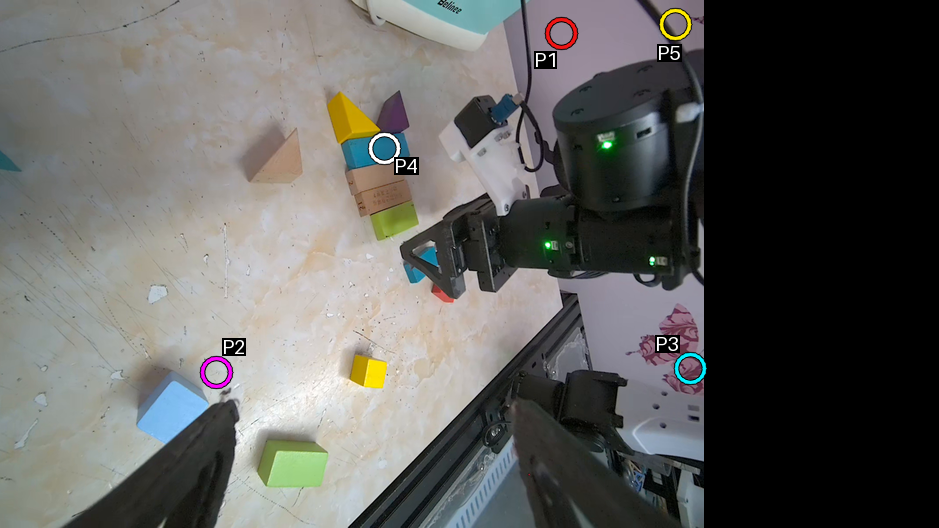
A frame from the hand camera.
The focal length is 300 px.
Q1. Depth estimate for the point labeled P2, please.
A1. It's 0.247 meters away.

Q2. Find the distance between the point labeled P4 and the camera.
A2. The point labeled P4 sits about 0.341 meters away.

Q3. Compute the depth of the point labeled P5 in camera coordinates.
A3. Looks like 0.436 meters.

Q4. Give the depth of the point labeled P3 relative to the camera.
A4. It's 0.535 meters away.

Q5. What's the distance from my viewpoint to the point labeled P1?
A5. Roughly 0.541 meters from the viewpoint.

